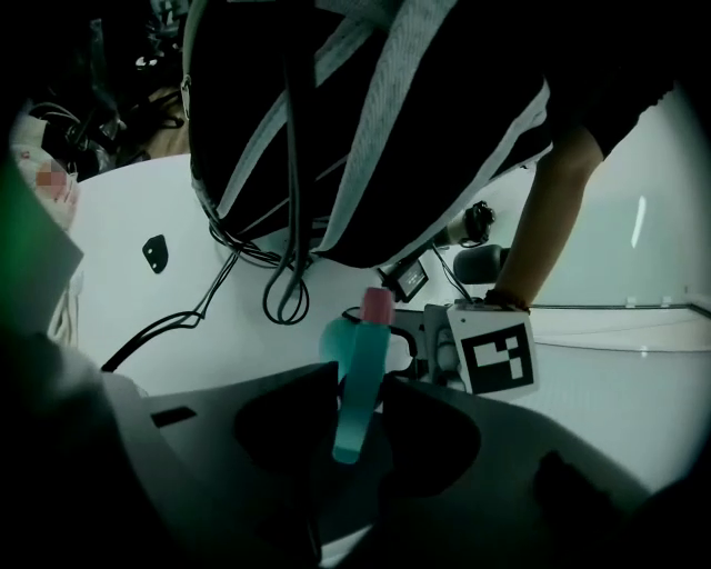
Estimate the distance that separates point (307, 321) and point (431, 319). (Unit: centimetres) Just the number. 25.1
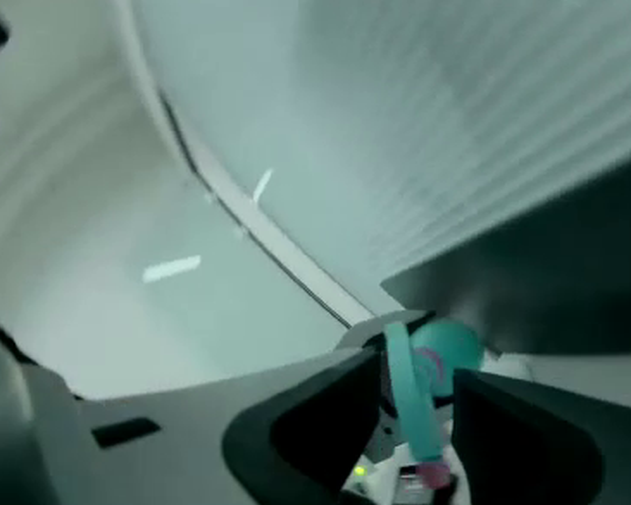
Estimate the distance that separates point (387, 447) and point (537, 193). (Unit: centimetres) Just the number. 27.8
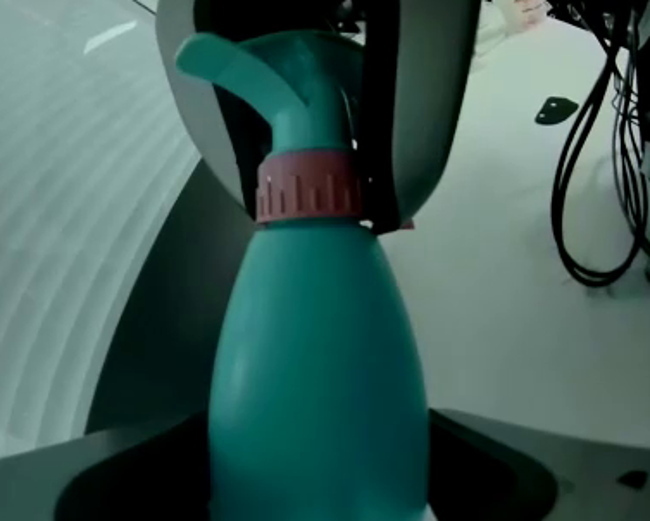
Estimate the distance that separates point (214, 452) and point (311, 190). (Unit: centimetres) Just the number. 7.9
